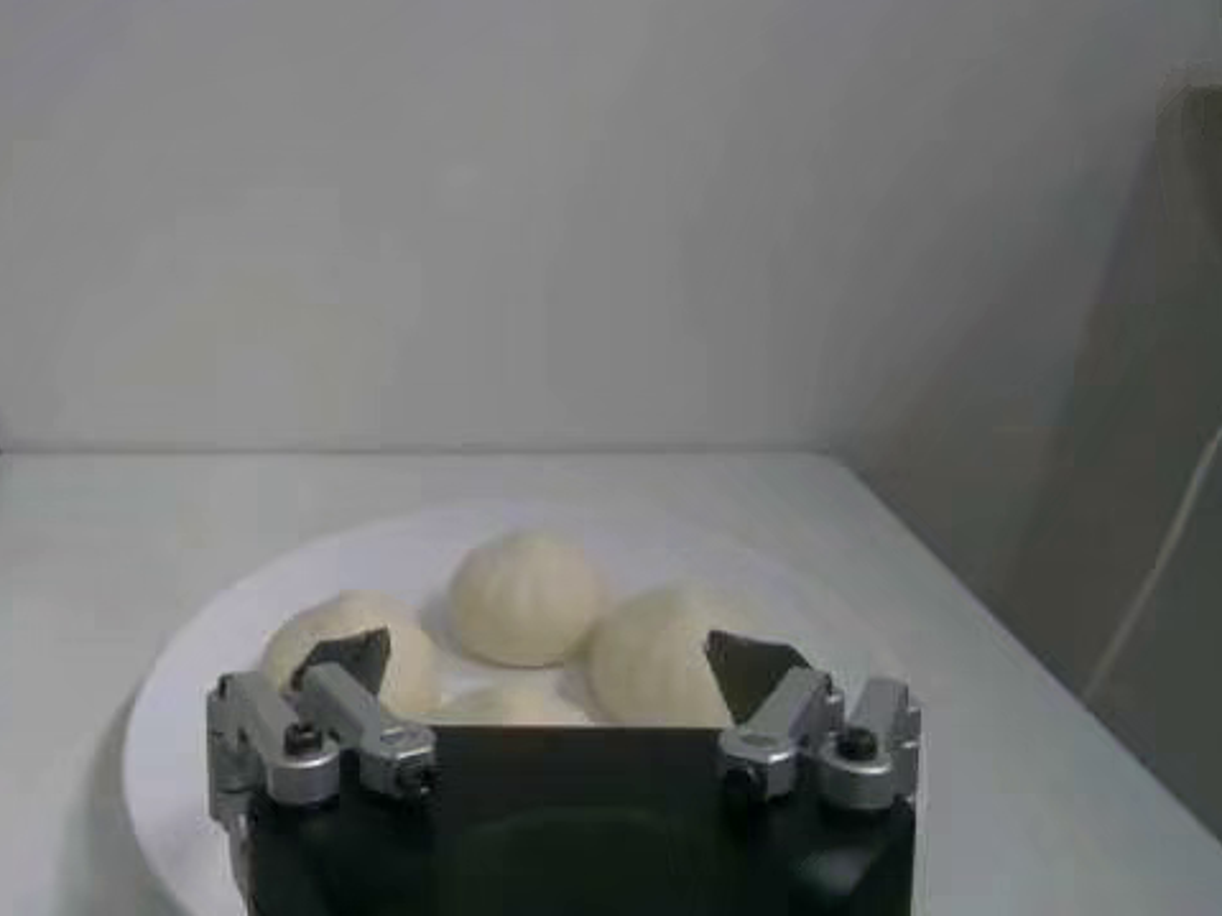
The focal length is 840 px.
Q: Is the others's width under 6 centimetres?
A. No
B. Yes
A: A. No
